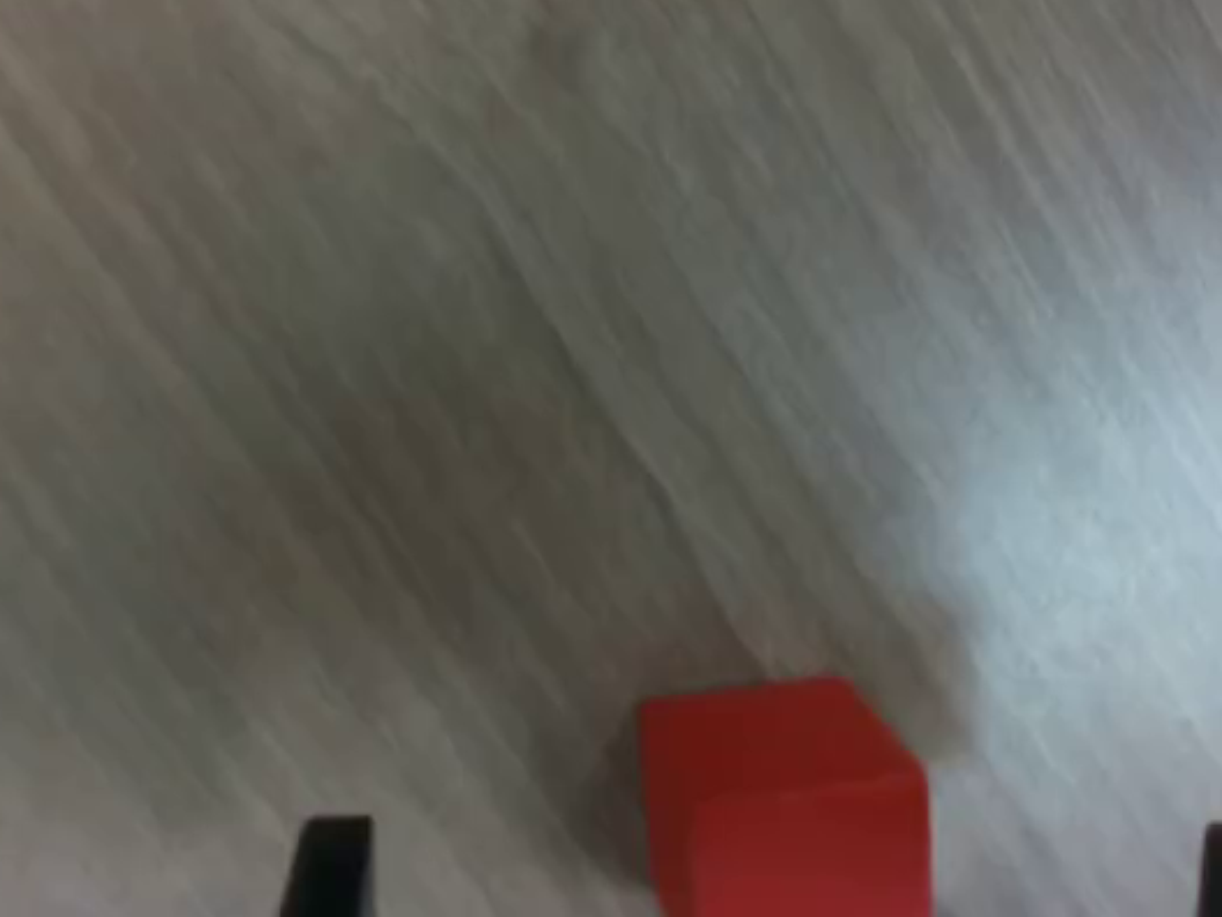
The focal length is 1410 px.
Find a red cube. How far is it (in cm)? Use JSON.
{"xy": [785, 800], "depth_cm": 14.6}
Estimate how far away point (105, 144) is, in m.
0.155
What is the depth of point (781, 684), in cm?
17.0
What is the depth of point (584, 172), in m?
0.160
